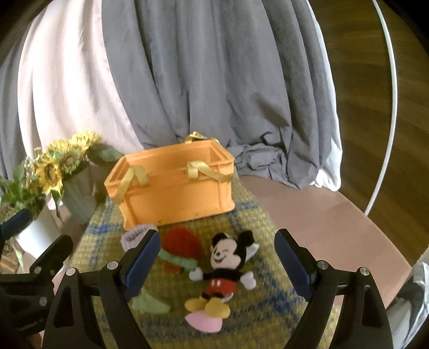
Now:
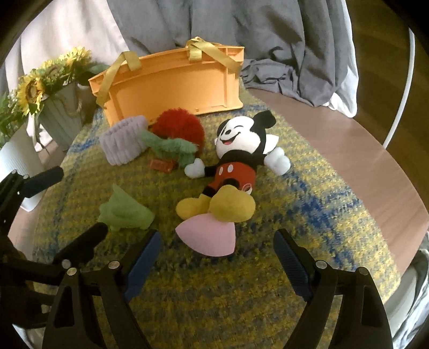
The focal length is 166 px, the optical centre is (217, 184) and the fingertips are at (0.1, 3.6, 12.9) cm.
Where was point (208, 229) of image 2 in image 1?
[204, 320]
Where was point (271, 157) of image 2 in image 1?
[244, 279]
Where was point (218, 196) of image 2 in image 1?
[209, 305]
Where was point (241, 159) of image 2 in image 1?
[226, 276]
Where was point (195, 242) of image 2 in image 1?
[197, 325]
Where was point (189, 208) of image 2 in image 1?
[192, 305]
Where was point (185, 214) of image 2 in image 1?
[190, 308]
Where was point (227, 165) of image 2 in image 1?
[217, 280]
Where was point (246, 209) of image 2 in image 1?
[225, 313]
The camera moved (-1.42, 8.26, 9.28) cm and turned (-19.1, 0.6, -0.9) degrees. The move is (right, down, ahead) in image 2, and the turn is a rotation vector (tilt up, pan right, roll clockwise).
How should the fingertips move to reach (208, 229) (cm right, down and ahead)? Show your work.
Match in image 1: (204, 320)
Lens distortion: too large to triangulate
Depth by eye ≈ 12.3 cm
Right of the camera = (x − centre x) × depth / focal length = (208 − 217) × 12.3 / 166 = -0.7 cm
Down from the camera = (y − centre y) × depth / focal length = (229 − 184) × 12.3 / 166 = 3.3 cm
From the fingertips = (right, down, depth) − fingertips = (-0.7, 3.3, 12.3) − (0.1, 3.6, 12.9) = (-0.8, -0.3, -0.6) cm
Would closing now pinch that exact spot? yes
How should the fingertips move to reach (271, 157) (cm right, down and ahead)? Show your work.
Match in image 1: (244, 279)
Lens distortion: too large to triangulate
Depth by eye ≈ 14.1 cm
Right of the camera ≈ 4.9 cm
Down from the camera ≈ -2.4 cm
From the fingertips = (right, down, depth) − fingertips = (4.9, -2.4, 14.1) − (0.1, 3.6, 12.9) = (4.8, -6.0, 1.2) cm
Would closing now pinch that exact spot? no
